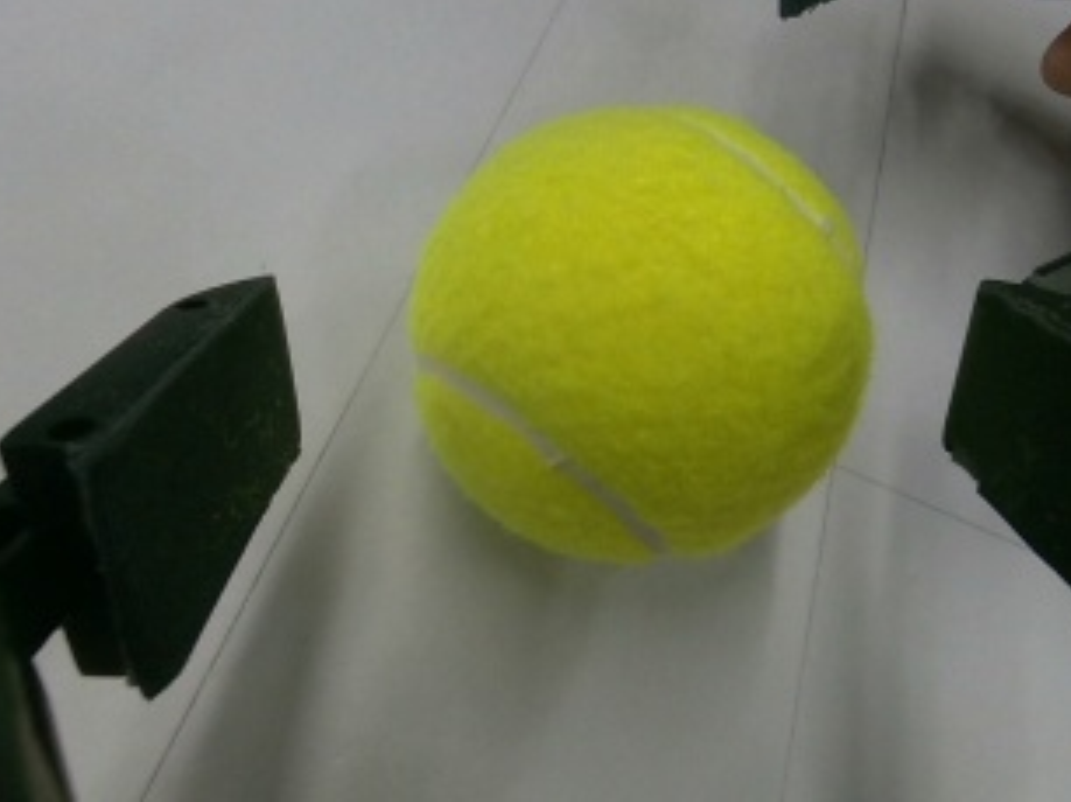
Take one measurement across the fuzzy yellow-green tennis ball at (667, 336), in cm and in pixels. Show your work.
Actual size: about 5.5 cm
Edges: (411, 336), (869, 336)
Size in the image = 869 - 411 = 458 px
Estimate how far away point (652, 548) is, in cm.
9.6
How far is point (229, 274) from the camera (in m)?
0.134
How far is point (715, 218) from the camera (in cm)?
8.3
